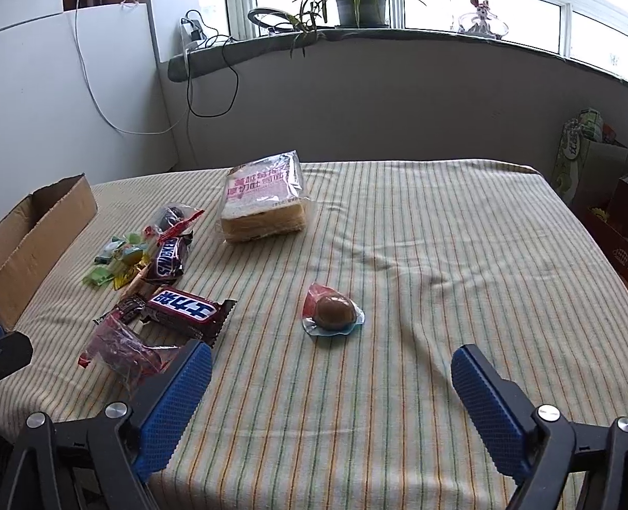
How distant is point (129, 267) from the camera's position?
0.272m

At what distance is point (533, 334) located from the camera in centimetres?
17.5

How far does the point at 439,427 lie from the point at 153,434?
14.2 cm

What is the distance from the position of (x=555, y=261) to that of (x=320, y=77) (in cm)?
64.3

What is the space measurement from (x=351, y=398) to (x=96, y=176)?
684 mm

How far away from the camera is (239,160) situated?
0.825 meters

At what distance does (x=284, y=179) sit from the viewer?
299 mm

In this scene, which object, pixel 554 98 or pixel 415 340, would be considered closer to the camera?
pixel 415 340

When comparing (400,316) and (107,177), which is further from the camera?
(107,177)

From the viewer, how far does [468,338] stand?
18.5cm

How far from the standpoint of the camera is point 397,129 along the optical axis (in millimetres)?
710

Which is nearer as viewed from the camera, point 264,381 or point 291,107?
point 264,381

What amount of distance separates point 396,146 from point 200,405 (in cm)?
72.3

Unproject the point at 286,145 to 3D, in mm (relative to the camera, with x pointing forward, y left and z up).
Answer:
(781, 73, 280)

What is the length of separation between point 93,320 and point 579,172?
949mm

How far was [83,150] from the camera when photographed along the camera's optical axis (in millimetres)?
511

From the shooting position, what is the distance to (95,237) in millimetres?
342

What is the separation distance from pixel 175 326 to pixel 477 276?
22.9 centimetres

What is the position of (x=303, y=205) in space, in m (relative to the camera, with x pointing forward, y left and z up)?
(0.288, 0.010, 0.045)

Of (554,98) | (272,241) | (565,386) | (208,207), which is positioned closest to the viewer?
(565,386)

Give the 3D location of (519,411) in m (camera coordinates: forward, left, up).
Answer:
(0.063, -0.053, -0.041)

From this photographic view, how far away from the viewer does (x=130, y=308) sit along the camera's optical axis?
0.226 meters

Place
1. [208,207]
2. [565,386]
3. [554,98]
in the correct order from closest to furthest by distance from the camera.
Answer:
[565,386]
[208,207]
[554,98]
